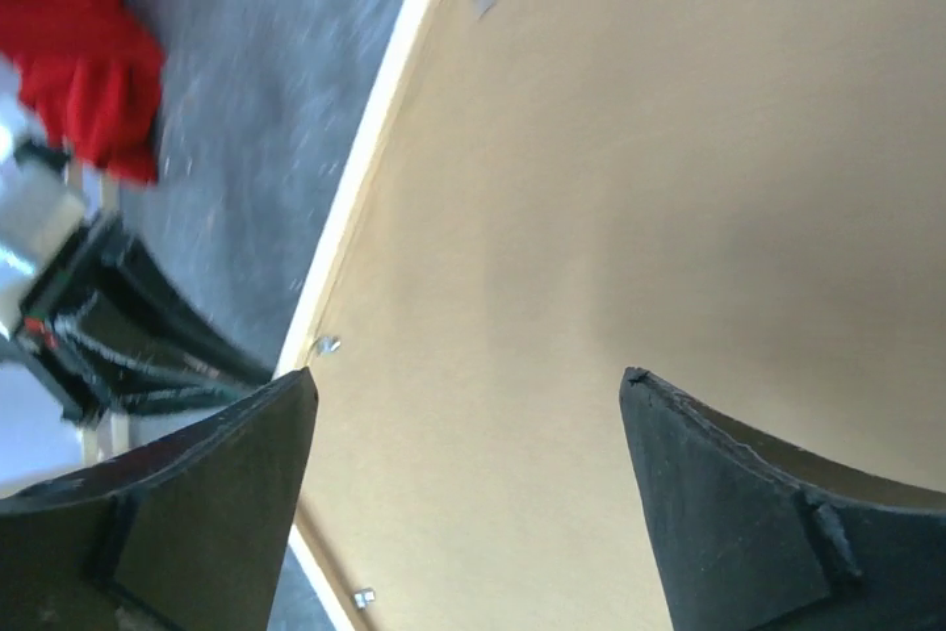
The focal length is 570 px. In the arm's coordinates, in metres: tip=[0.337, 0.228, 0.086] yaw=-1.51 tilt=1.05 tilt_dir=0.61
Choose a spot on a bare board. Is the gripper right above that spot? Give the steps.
Bare board: at (707, 197)
Where the gripper would land: (612, 355)
Offset right in the picture ≈ 0.033 m
Offset up in the picture ≈ 0.053 m
Picture right, in the arm's axes = (cos(yaw), sin(yaw)) = (cos(-1.51), sin(-1.51)) = (0.061, -0.998)
Picture up, in the arm's axes = (-sin(yaw), cos(yaw)) = (0.998, 0.061)
Move = offset right × picture right + offset up × picture up = 0.033 × (0.061, -0.998) + 0.053 × (0.998, 0.061) = (0.055, -0.030) m
Goal = tip + move = (0.337, 0.228) + (0.055, -0.030) = (0.392, 0.198) m
Distance to move = √(0.055² + (-0.030)²) = 0.063 m
Lined up (within 0.02 m)? 0.063 ≥ 0.02, so no
